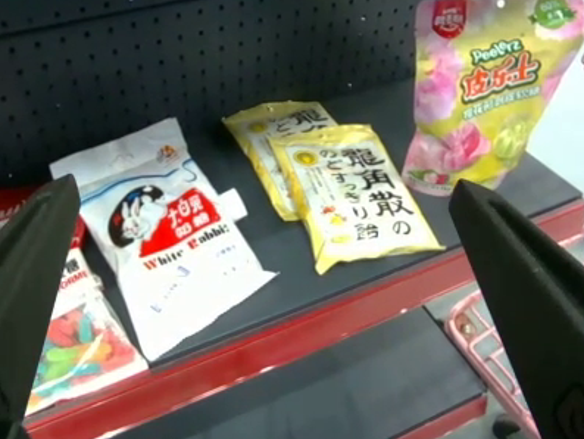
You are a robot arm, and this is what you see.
1. What is the depth value of the green-and-pink gummy bag at pixel (489, 81)?
A. 28.9 cm
B. 50.0 cm
B. 50.0 cm
2. Could you estimate how far the rabbit at pixel (166, 237) is from the camera?
A. 91.7 cm
B. 43.8 cm
B. 43.8 cm
3. Pixel (565, 31) or pixel (342, 92), which one's closer?
A. pixel (565, 31)
B. pixel (342, 92)
A. pixel (565, 31)
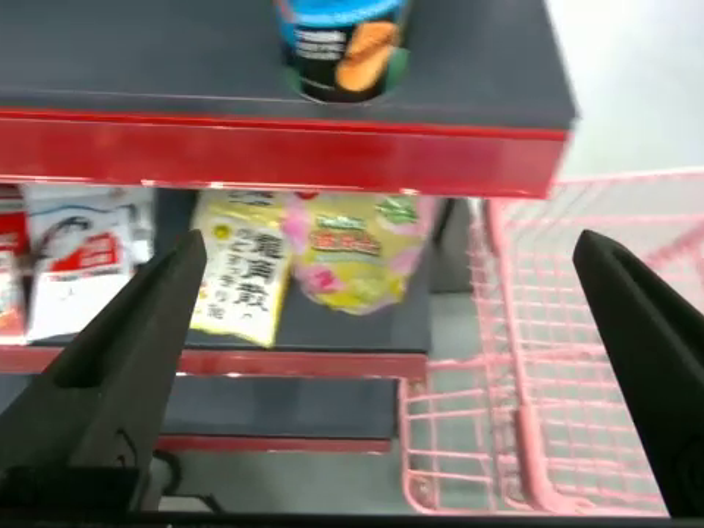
4. What is the depth value of the green-black can at pixel (341, 41)?
A. 20.1 cm
B. 4.2 cm
C. 9.2 cm
A. 20.1 cm
5. Could you estimate how far pixel (650, 97) is from the camera?
A. 88.4 cm
B. 604.2 cm
C. 318.4 cm
D. 167.8 cm
D. 167.8 cm
6. Pixel (242, 471) or pixel (5, 31), which one's closer?
A. pixel (242, 471)
B. pixel (5, 31)
B. pixel (5, 31)
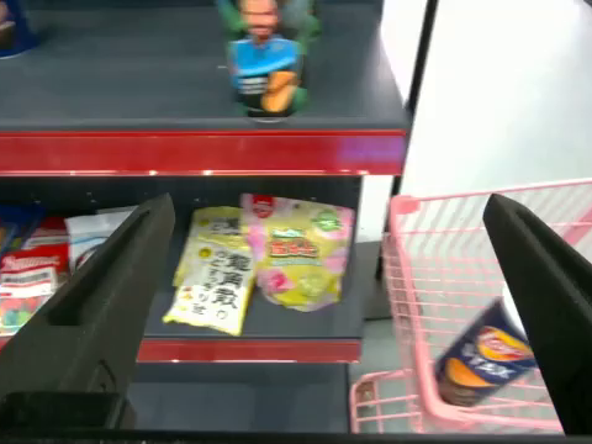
7. What is the depth value of pixel (228, 322)?
A. 67.8 cm
B. 43.2 cm
C. 27.5 cm
D. 17.5 cm
A. 67.8 cm
8. Could you estimate how far pixel (4, 35) is from the camera?
A. 44.4 cm
B. 158.8 cm
C. 84.0 cm
D. 23.5 cm
A. 44.4 cm
9. Pixel (246, 231) or pixel (257, 370), which one's closer?
A. pixel (257, 370)
B. pixel (246, 231)
B. pixel (246, 231)
